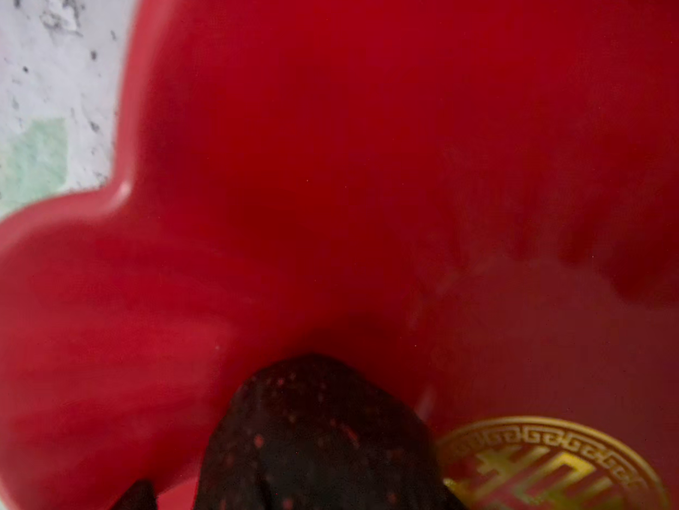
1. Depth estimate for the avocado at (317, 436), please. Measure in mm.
~62 mm
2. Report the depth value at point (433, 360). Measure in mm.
~92 mm
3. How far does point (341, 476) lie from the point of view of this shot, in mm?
~59 mm
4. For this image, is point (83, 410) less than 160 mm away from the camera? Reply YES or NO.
YES
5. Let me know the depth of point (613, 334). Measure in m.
~0.083 m
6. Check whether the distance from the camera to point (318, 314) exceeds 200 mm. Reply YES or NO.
NO
